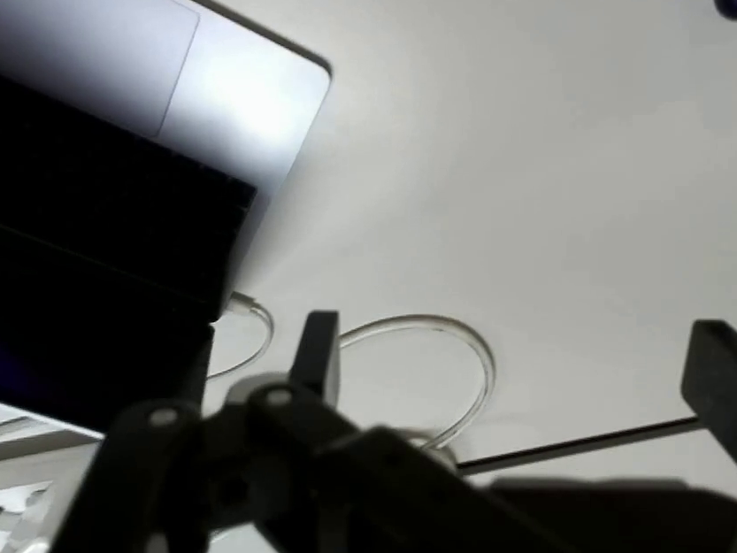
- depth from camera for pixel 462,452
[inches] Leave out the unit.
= 23.0
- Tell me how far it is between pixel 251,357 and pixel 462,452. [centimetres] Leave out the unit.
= 21.0
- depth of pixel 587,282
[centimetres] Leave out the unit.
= 49.3
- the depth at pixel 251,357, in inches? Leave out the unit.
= 20.5
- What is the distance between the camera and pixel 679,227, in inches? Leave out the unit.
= 18.5
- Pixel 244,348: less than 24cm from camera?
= nope
